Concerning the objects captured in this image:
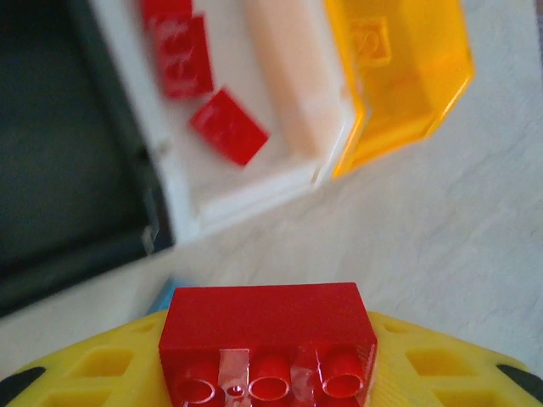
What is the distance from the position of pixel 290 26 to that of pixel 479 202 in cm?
30.5

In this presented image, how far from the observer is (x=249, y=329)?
70mm

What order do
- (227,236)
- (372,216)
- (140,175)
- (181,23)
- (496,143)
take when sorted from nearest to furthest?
(140,175)
(181,23)
(227,236)
(372,216)
(496,143)

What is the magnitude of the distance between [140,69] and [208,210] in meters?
0.085

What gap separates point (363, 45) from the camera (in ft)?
0.801

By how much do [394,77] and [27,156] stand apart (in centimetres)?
28.1

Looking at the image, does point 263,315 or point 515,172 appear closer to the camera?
point 263,315

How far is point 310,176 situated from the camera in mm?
238

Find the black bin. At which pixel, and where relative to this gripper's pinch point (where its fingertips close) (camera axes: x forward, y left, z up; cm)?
[59, 153], offset (11.0, 12.8, 6.7)

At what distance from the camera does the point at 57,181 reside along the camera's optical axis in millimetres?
202

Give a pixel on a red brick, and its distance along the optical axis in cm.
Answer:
(267,326), 7.1 cm

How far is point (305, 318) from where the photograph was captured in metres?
0.072

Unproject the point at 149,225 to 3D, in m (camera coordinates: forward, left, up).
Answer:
(0.180, 0.063, -0.011)

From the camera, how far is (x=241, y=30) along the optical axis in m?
0.250

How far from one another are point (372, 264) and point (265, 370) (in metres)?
0.267

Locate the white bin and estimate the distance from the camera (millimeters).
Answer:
(255,189), 214 millimeters

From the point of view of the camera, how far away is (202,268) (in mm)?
246

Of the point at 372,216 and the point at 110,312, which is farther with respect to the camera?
the point at 372,216

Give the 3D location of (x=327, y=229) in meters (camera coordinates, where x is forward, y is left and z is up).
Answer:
(0.291, -0.054, -0.022)

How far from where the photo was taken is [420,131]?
11.07 inches

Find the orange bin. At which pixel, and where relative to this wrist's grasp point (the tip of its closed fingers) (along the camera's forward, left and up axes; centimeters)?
[407,76], offset (18.7, -11.9, 14.4)
